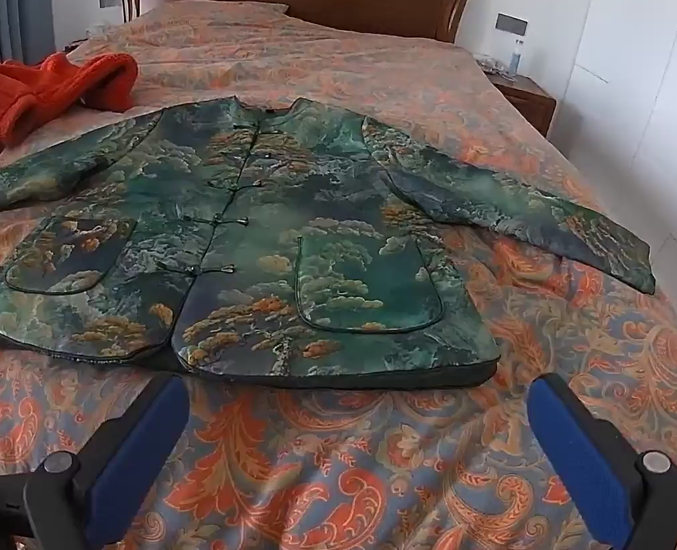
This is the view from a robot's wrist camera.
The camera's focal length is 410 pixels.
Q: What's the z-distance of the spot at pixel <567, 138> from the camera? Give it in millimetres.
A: 2021
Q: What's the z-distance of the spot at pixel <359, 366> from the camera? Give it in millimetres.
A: 329
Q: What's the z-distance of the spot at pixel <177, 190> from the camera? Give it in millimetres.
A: 521
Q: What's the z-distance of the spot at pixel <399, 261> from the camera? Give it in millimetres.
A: 442
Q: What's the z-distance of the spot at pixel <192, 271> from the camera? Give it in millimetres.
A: 396
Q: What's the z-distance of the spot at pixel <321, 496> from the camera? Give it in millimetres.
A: 276
